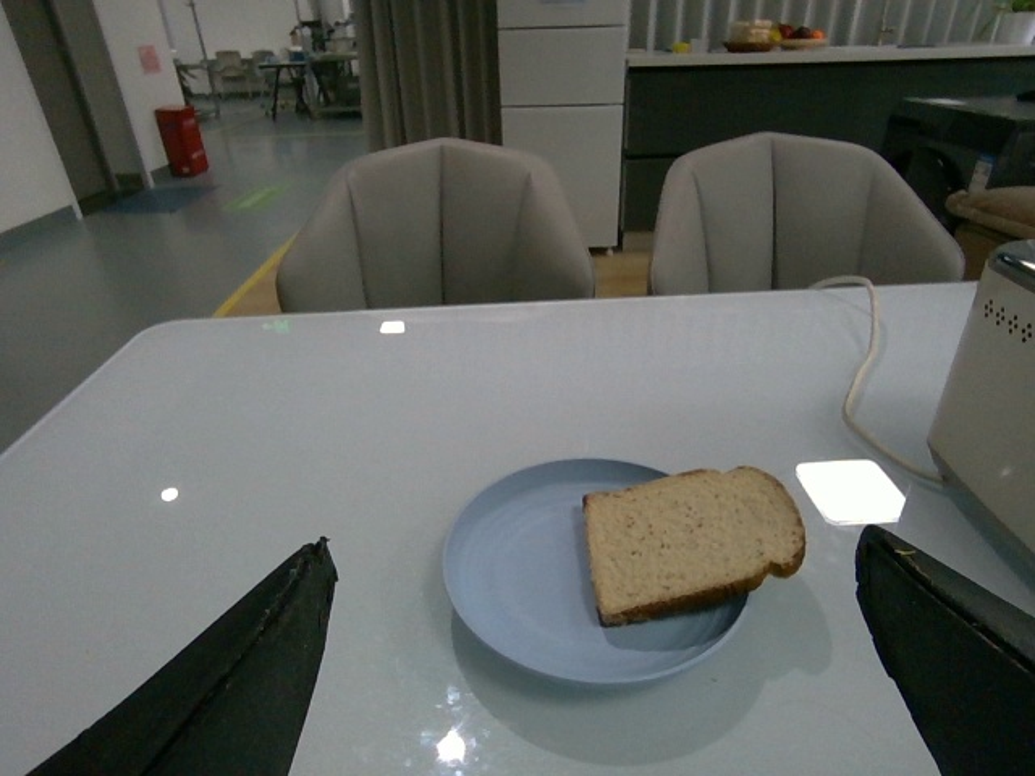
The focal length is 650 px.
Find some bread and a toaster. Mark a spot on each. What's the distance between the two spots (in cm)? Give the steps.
Bread: at (681, 542), depth ≈ 40.7 cm
Toaster: at (982, 429), depth ≈ 44.9 cm
Difference in the image plane ≈ 23.3 cm
Depth difference = 44.9 - 40.7 = 4.2 cm
Total distance = sqrt(difference in the image plane^2 + depth difference^2) = sqrt(23.3^2 + 4.2^2) = 23.7 cm
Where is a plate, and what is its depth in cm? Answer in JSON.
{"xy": [515, 561], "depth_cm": 44.2}
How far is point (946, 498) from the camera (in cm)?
48.5
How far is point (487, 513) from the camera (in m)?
0.467
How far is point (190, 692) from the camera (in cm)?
6.8
